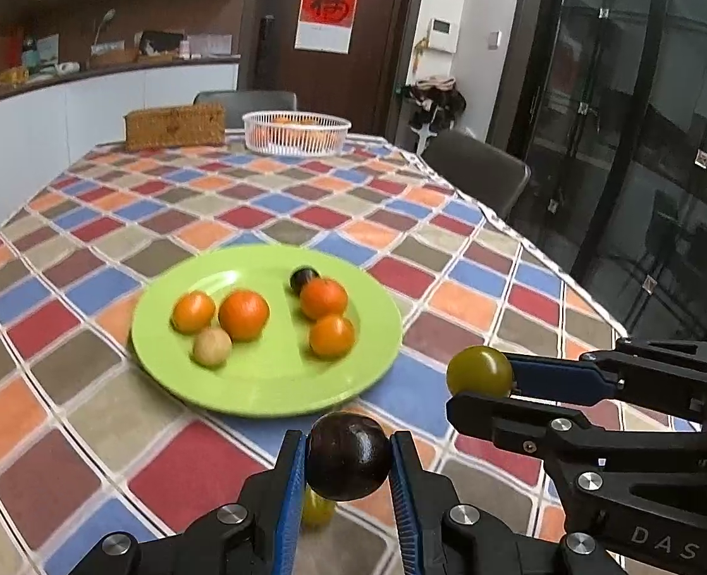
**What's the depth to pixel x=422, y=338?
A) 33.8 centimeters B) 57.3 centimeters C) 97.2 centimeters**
A

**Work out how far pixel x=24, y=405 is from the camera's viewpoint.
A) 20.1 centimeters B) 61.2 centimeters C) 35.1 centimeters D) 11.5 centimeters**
A

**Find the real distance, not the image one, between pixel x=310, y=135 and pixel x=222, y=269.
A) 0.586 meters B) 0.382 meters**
A

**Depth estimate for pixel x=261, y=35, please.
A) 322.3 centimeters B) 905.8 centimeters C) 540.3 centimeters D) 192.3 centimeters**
D

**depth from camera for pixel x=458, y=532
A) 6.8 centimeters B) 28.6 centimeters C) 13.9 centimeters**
A

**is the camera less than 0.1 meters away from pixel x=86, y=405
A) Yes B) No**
B

